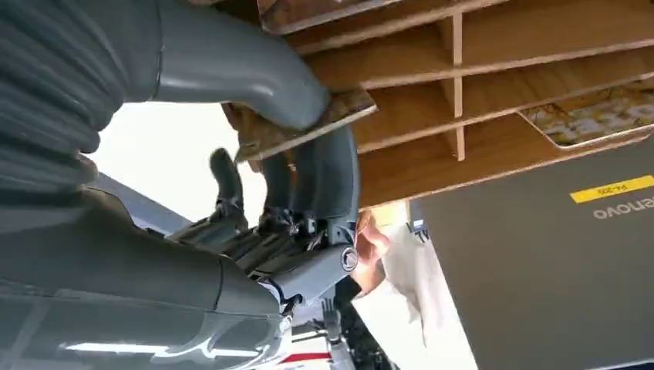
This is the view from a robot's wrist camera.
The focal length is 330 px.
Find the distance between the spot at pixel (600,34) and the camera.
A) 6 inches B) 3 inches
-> A) 6 inches
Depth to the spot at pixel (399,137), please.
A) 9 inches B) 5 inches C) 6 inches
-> C) 6 inches
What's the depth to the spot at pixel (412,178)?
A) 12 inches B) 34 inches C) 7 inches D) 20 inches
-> C) 7 inches
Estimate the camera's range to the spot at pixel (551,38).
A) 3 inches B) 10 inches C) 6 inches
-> C) 6 inches
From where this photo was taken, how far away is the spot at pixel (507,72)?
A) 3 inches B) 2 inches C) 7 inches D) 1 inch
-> C) 7 inches
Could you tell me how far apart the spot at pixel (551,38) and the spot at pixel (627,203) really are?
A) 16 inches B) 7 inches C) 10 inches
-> C) 10 inches
